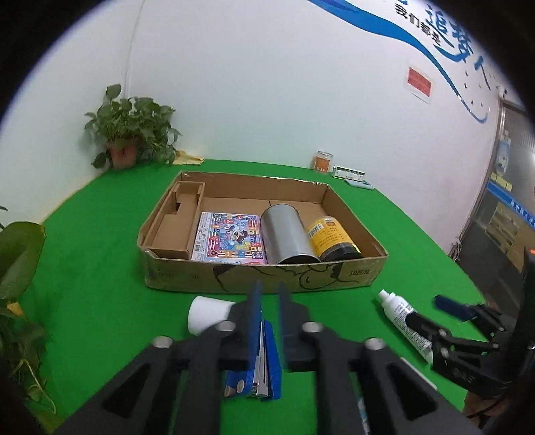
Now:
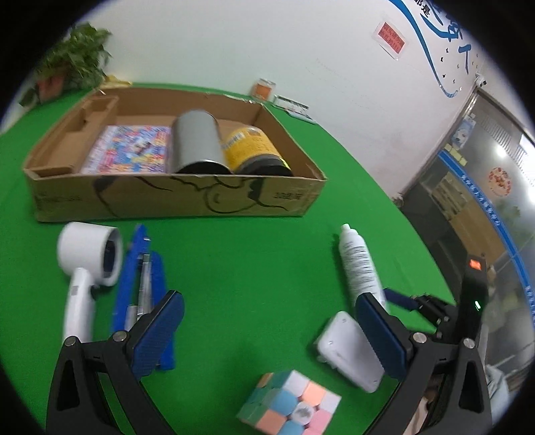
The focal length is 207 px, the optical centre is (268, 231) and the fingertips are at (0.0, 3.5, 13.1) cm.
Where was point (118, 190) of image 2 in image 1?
[233, 275]
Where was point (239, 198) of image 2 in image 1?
[324, 278]
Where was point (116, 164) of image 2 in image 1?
[222, 250]
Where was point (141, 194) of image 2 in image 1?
[252, 278]
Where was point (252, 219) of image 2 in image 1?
[333, 292]
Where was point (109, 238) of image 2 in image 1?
[233, 312]
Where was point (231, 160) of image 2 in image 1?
[315, 248]
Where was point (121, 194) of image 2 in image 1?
[235, 277]
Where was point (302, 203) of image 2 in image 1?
[370, 276]
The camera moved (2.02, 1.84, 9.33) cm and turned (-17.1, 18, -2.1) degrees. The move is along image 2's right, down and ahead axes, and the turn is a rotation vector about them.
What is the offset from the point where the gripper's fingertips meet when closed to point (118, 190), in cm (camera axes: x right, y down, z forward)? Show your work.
Match in image 1: (233, 275)
Lens distortion: too large to triangulate
Depth ≈ 17.7 cm
Right of the camera ≈ -16.2 cm
Down from the camera ≈ -4.4 cm
Offset = (right, down, depth) - fingertips = (-16.2, -4.4, 17.7) - (0.0, 3.5, 13.1) = (-16.2, -7.9, 4.6) cm
Between the fingers? no
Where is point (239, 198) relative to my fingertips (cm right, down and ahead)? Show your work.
Match in image 1: (324, 278)
Lens distortion: too large to triangulate
Depth ≈ 25.7 cm
Right of the camera = (x - centre x) · depth / focal length = (239 - 268) · 25.7 / 207 = -3.6 cm
Down from the camera = (y - centre y) · depth / focal length = (198 - 231) · 25.7 / 207 = -4.1 cm
Offset = (right, down, depth) - fingertips = (-3.6, -4.1, 25.7) - (0.0, 3.5, 13.1) = (-3.6, -7.6, 12.6) cm
Between the fingers? no
